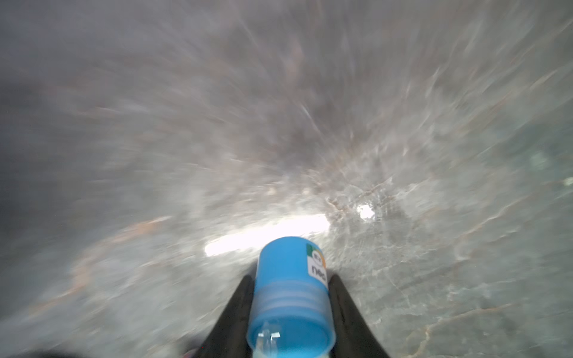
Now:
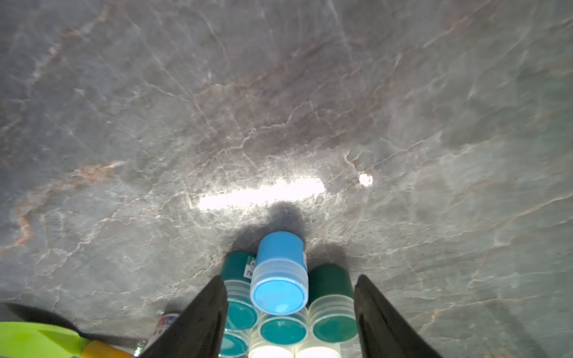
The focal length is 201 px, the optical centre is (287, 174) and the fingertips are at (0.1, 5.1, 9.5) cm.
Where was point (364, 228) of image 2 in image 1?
[350, 254]
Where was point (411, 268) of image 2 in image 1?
[395, 286]
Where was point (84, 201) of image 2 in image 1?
[131, 250]
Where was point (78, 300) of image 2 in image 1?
[112, 342]
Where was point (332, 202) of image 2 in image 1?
[322, 235]
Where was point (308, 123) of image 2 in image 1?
[298, 179]
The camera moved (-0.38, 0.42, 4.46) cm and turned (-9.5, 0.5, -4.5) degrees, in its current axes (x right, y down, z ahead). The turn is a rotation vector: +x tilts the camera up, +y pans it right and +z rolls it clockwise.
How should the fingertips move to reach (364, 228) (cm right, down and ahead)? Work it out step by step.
Match in image 1: (350, 254)
Lens distortion: small
Without the rotation = (350, 254) rotated by (9.5, -0.5, 4.5) degrees = (340, 222)
Disparity in x = 340 - 364 = -24 px
Pixels from centre = 340 - 287 = 53 px
Depth = (focal length * move right - pixels from centre * move ahead) / disparity = (201 * (-0.38) - 53 * 4.46) / (-24) = (-76.38 - 236.38) / (-24) = -312.76 / (-24) = 13.0 cm
Right of the camera ≈ 4.9 cm
Down from the camera ≈ 3.3 cm
Offset = (right, down, depth) - fingertips = (4.9, 3.3, 13.0) - (0.1, 5.1, 9.5) = (4.8, -1.8, 3.5) cm
If I closed now, would that point be between the fingertips? no
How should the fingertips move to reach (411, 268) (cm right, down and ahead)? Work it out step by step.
Match in image 1: (395, 286)
Lens distortion: small
Without the rotation = (395, 286) rotated by (9.5, -0.5, 4.5) degrees = (378, 253)
Disparity in x = 378 - 411 = -33 px
Pixels from centre = 378 - 287 = 91 px
Depth = (focal length * move right - pixels from centre * move ahead) / disparity = (201 * (-0.38) - 91 * 4.46) / (-33) = (-76.38 - 405.86) / (-33) = -482.24 / (-33) = 14.6 cm
Right of the camera ≈ 8.9 cm
Down from the camera ≈ 6.4 cm
Offset = (right, down, depth) - fingertips = (8.9, 6.4, 14.6) - (0.1, 5.1, 9.5) = (8.8, 1.3, 5.1) cm
If I closed now, would that point be between the fingertips? no
